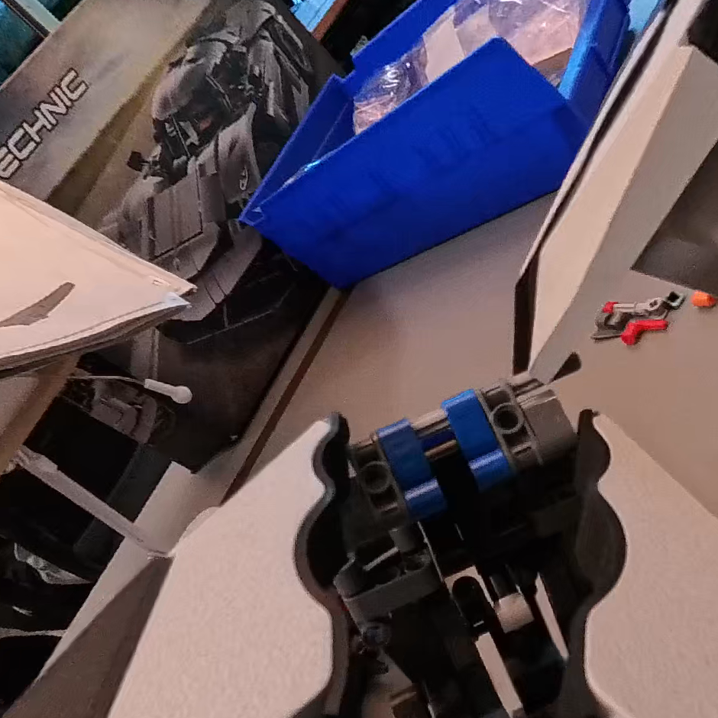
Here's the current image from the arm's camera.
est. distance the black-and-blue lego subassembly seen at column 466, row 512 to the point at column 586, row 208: 6.8 centimeters
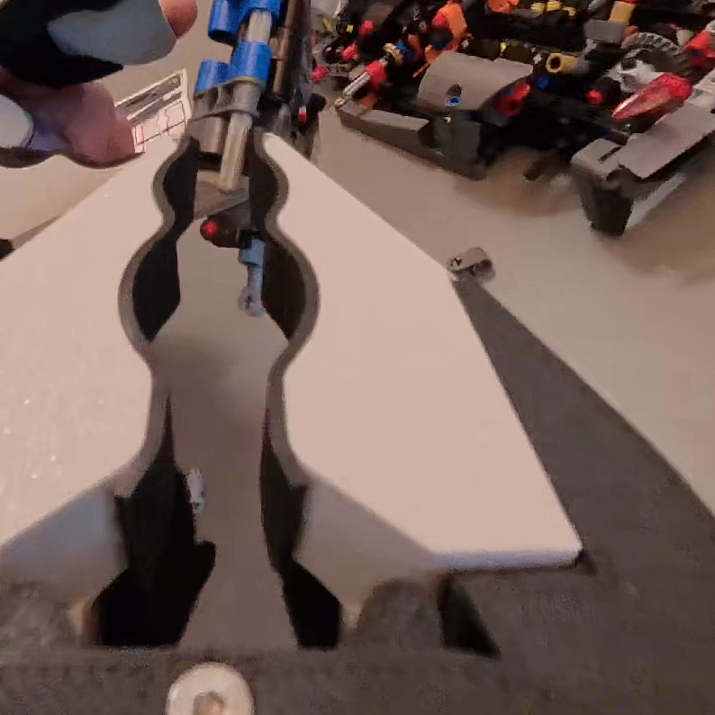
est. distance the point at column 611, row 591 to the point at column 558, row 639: 0.7 centimeters
